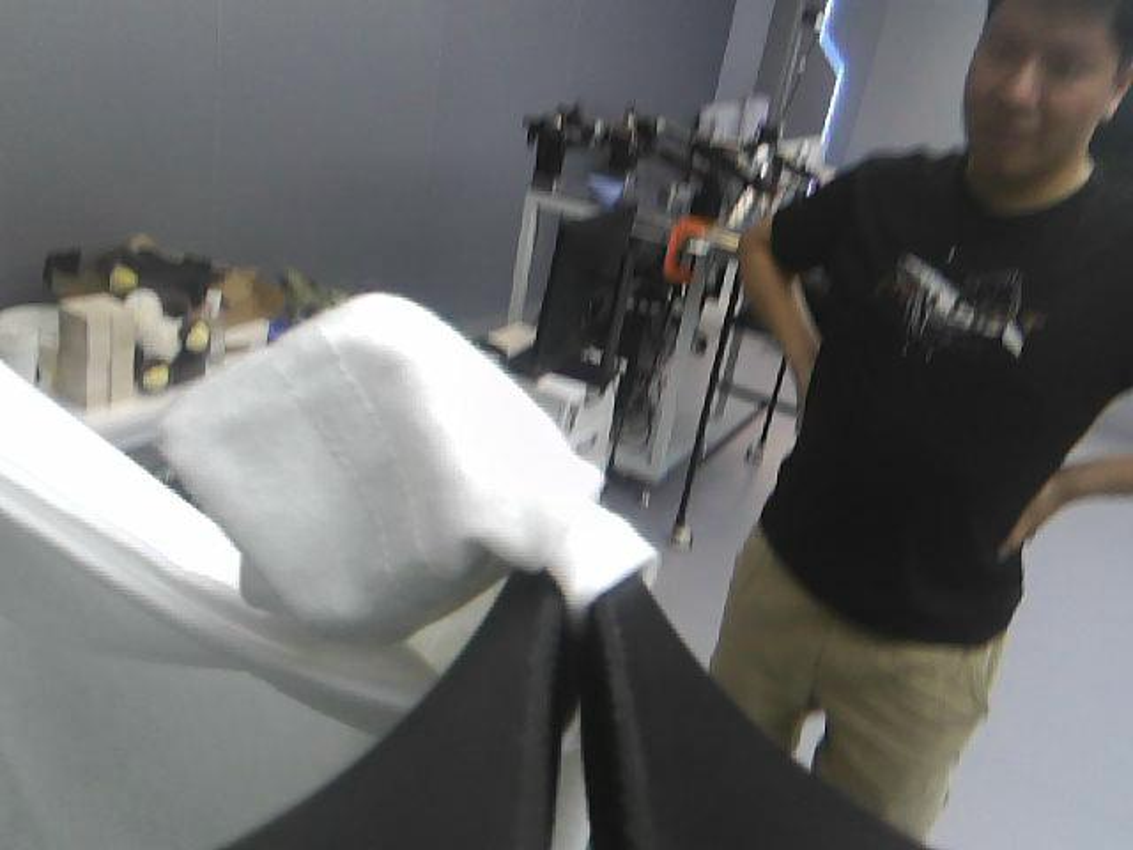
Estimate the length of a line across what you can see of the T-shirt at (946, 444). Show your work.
Real span ≈ 52.1 cm
Edge pixels: (940, 641), (957, 156)
Apparent span = sqrt((957 - 940)^2 + (641 - 156)^2) = 485 px
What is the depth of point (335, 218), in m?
3.189
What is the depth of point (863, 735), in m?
1.053
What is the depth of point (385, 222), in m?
3.418
